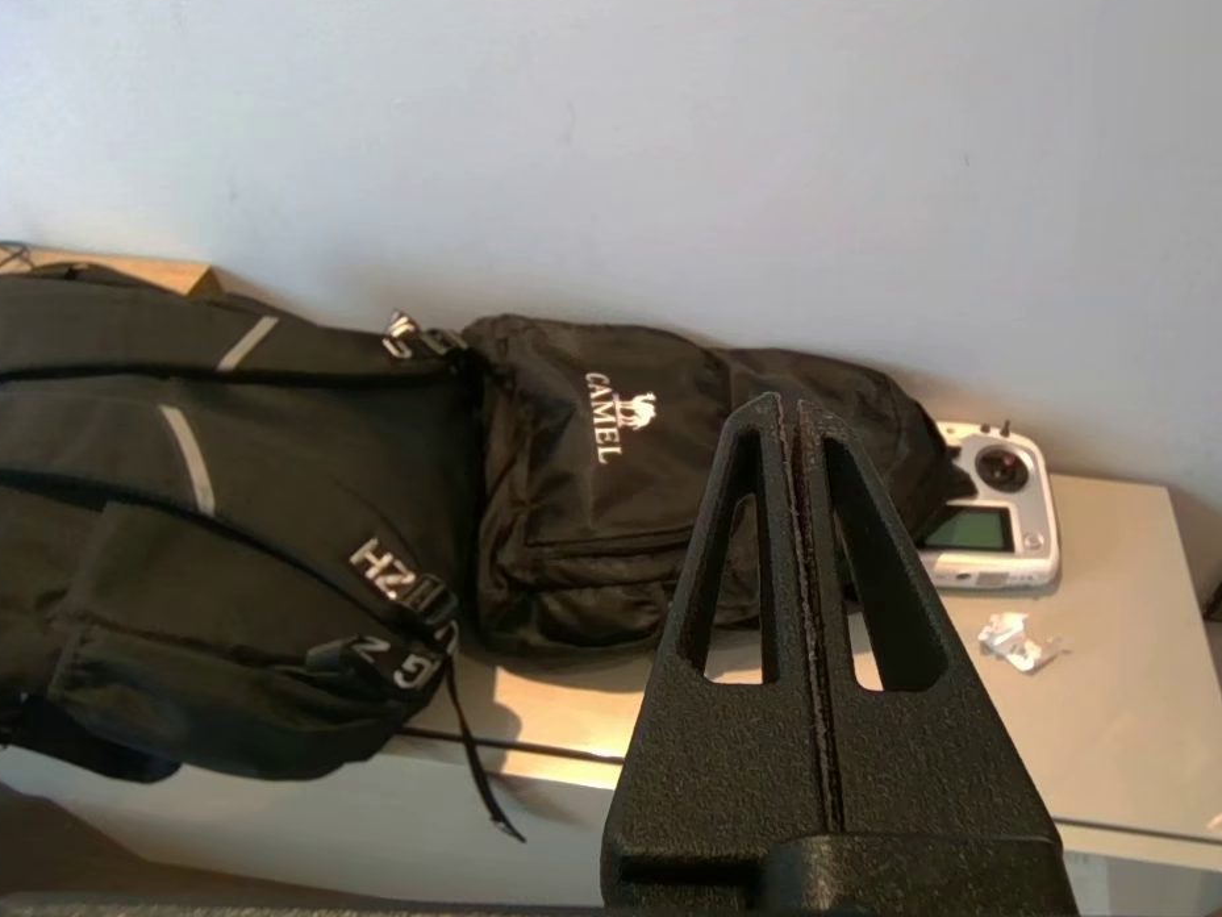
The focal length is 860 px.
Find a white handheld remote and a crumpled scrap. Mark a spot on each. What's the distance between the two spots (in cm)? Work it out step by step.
White handheld remote: pixel (993, 524), depth ≈ 71.8 cm
Crumpled scrap: pixel (1016, 642), depth ≈ 67.4 cm
Difference across the image ≈ 9.0 cm
Depth difference = 71.8 - 67.4 = 4.4 cm
Straight-line distance = sqrt(difference across the image^2 + depth difference^2) = sqrt(9.0^2 + 4.4^2) = 10.0 cm
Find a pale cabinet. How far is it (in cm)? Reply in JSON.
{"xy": [1138, 707], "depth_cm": 65.2}
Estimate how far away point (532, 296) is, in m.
0.75
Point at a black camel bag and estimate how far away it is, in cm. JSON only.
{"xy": [611, 484], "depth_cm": 64.4}
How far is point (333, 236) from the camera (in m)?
0.73
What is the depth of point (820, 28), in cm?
54.7
